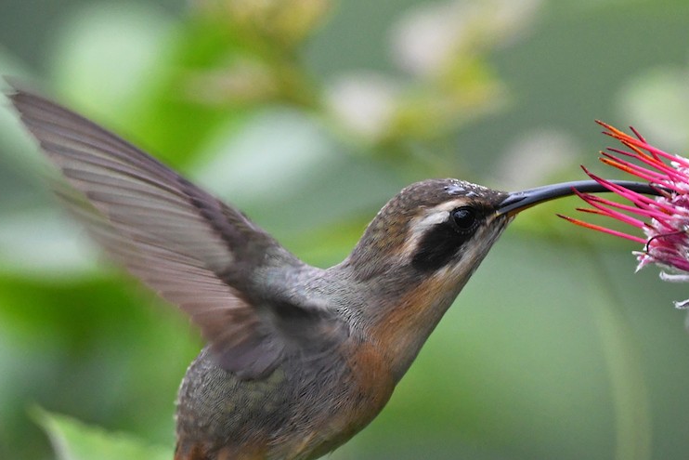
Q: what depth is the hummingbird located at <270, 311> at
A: 37.0 centimetres
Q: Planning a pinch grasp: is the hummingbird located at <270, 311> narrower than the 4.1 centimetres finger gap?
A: no
